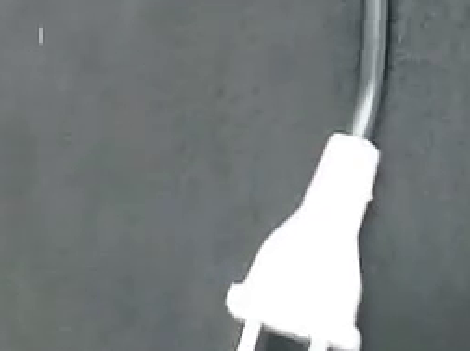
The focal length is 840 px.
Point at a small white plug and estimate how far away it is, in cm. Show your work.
Position in the image: (301, 288)
Opposite edges: (253, 264), (360, 275)
Size in pixels = √((360 - 253)² + (275 - 264)²) = 108 px
True size ≈ 2.0 cm
Depth = focal length × true size / size in pixels = 840 × 2.0 / 108 = 15.6 cm
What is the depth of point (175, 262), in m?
0.164
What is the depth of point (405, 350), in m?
0.162
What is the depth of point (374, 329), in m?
0.162
